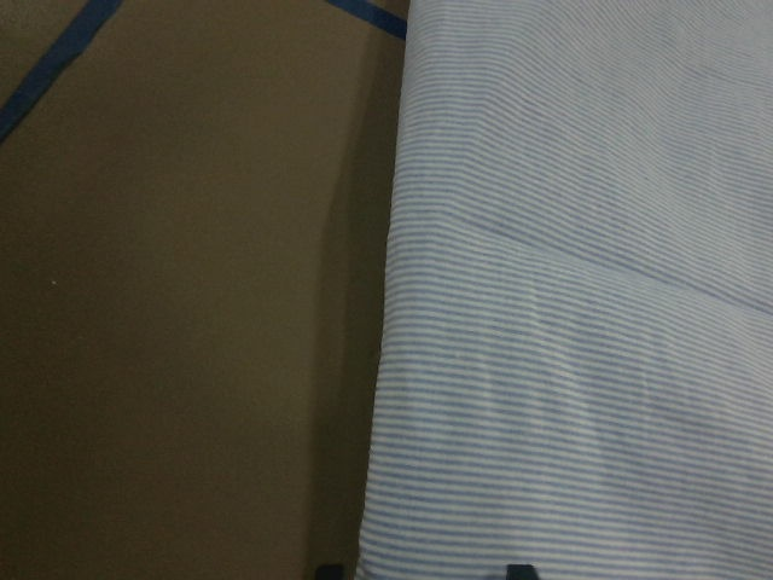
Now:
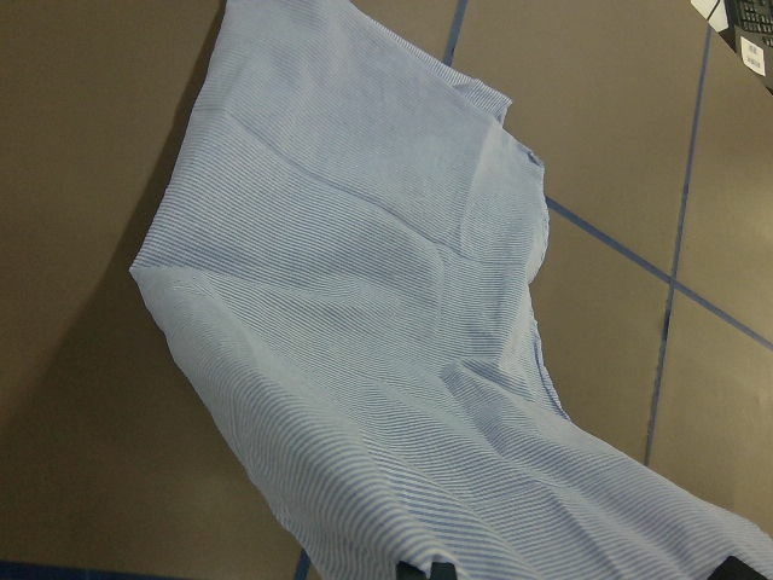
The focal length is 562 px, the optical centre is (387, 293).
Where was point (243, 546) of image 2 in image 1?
out of view
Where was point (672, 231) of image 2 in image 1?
out of view
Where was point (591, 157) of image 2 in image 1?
out of view
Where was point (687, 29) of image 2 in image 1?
out of view
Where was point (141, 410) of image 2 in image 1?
out of view
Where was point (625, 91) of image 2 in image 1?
out of view
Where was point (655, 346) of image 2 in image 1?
out of view
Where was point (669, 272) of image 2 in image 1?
out of view
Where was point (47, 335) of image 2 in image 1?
out of view
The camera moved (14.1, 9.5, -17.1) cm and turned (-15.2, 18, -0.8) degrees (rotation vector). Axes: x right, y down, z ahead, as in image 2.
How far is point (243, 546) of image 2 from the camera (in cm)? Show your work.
In image 1: out of view, so can't triangulate
Depth ≈ 38.9 cm
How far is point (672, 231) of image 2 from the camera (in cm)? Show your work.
In image 1: out of view, so can't triangulate
Depth ≈ 69.8 cm
